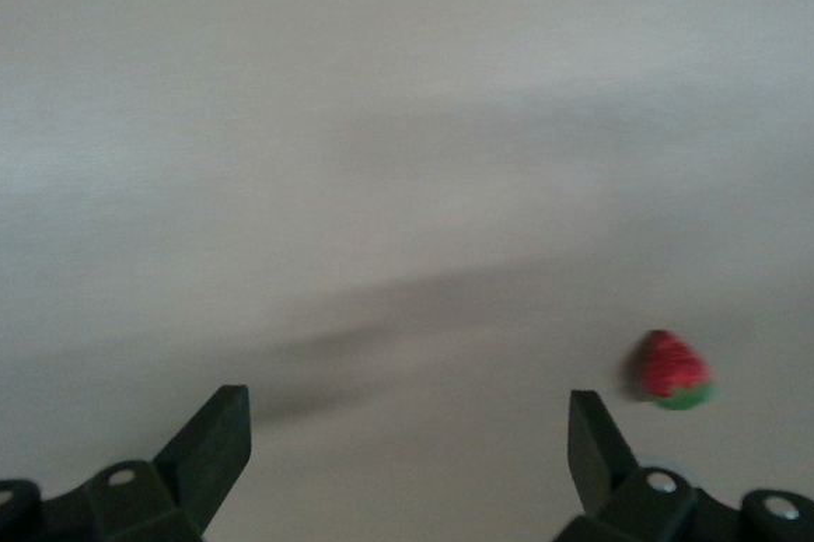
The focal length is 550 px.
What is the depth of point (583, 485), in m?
0.133
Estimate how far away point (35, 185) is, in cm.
21.2
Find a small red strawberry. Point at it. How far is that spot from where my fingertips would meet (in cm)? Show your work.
Where the fingertips would meet: at (410, 419), depth ≈ 16.4 cm
Small red strawberry: at (674, 377), depth ≈ 25.5 cm
Ahead = object depth - fingertip depth = 25.5 - 16.4 = 9.1 cm
Right of the fingertips ≈ 11.9 cm
Down from the fingertips ≈ 1.5 cm
Distance = √(ahead² + right² + down²) = √(9.1² + 11.9² + 1.5²) = 15.1 cm
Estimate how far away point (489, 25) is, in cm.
24.3
